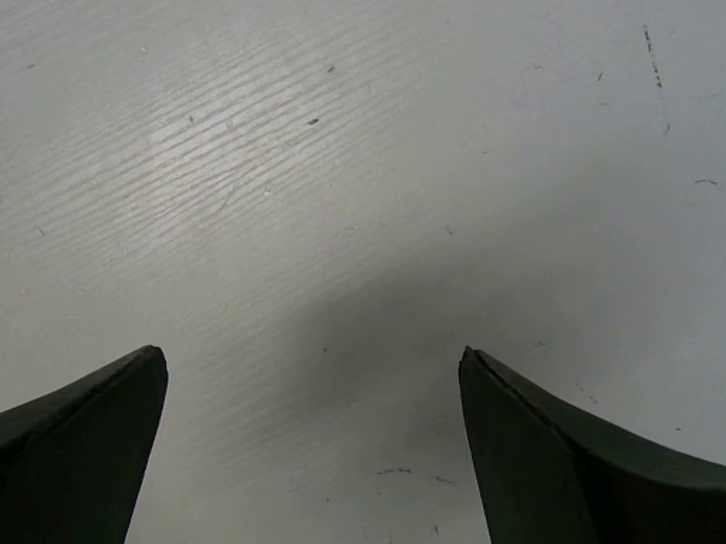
Please tell me the depth of the spot at pixel (7,423) as seen from the camera. Tell me briefly. Depth: 8.7 cm.
camera to the spot at pixel (530,192) distance pls
Tell me briefly. Roughly 24.3 cm from the viewpoint.
The spot at pixel (294,316) or the spot at pixel (705,472), farther from camera? Answer in a sentence. That's the spot at pixel (294,316).
I want to know how far the spot at pixel (382,396) is from the camera. Tell me briefly. Roughly 25.1 cm.
Compute the norm of the vector from the spot at pixel (530,192) to the spot at pixel (382,396). Answer in a sentence. It comes to 11.0 cm.
Camera distance of the spot at pixel (439,94)? Answer in a sentence. It's 23.6 cm away.
